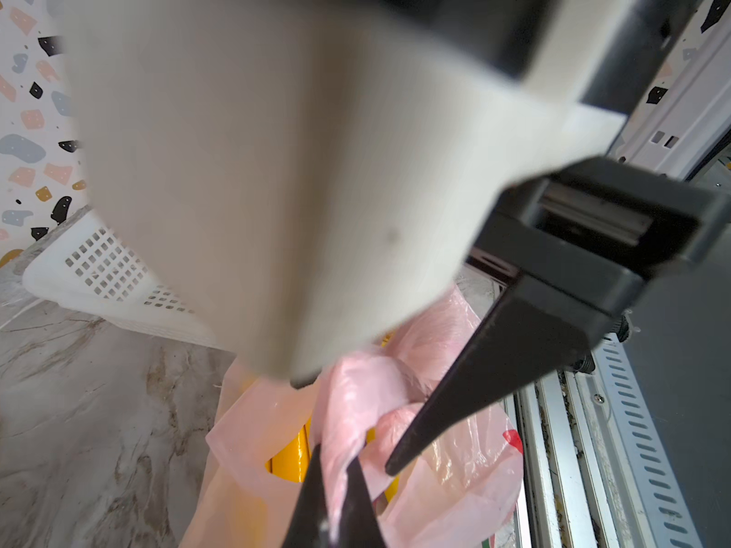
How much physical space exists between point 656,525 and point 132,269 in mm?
613

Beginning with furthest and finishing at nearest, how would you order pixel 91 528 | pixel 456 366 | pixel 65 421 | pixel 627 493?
1. pixel 627 493
2. pixel 65 421
3. pixel 91 528
4. pixel 456 366

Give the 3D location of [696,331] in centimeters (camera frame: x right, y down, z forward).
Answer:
(44.5, 7.4, 46.0)

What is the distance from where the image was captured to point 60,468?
253mm

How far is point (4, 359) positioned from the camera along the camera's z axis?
0.310m

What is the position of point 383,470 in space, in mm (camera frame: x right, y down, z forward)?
(6, 67, 110)

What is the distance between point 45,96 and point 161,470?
1.837 feet

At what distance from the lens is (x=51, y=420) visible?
278 millimetres

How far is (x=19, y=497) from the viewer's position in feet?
0.769

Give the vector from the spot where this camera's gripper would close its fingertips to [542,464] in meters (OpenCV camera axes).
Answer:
(0.182, 0.123, 0.223)

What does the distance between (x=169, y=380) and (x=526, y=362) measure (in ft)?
1.196

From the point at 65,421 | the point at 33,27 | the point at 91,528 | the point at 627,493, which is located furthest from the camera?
the point at 33,27

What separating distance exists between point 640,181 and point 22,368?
1.694 ft

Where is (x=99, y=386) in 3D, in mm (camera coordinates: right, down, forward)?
(-292, 115, 306)

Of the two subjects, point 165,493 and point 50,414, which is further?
point 50,414

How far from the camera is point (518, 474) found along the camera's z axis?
0.145 metres

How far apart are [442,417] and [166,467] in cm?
30.0

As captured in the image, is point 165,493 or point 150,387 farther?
point 150,387

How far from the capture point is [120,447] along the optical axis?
0.271 metres

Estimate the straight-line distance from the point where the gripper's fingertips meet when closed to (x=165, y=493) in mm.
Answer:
269

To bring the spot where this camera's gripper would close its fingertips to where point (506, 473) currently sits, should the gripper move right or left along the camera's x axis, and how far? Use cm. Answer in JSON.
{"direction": "right", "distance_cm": 7.2}

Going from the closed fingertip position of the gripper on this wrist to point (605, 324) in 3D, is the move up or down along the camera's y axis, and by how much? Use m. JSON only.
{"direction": "up", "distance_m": 0.043}

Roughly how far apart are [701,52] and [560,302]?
0.355m

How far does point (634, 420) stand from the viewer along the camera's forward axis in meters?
0.360

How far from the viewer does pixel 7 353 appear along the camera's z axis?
0.316m

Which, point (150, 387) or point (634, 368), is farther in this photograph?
point (634, 368)

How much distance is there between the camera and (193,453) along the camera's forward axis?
0.909 ft
